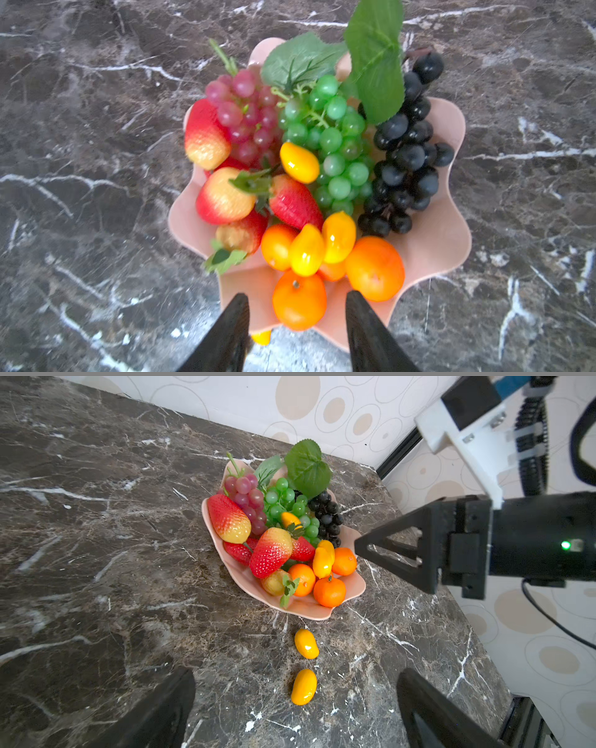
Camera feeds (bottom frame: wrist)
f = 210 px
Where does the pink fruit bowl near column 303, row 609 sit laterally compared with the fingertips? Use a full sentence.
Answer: Measured left/right from the fingertips, the pink fruit bowl near column 303, row 609 sits 1.2 cm to the right.
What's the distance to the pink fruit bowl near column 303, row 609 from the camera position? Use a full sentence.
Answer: The depth of the pink fruit bowl near column 303, row 609 is 25.7 cm.
